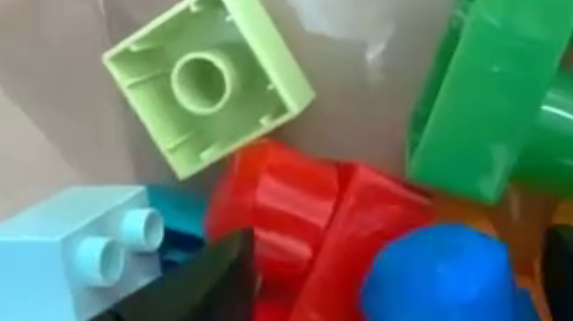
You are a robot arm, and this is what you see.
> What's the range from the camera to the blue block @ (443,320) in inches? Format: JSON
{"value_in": 3.8}
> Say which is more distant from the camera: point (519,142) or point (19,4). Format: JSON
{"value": "point (19,4)"}
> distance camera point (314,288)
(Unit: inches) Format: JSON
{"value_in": 4.6}
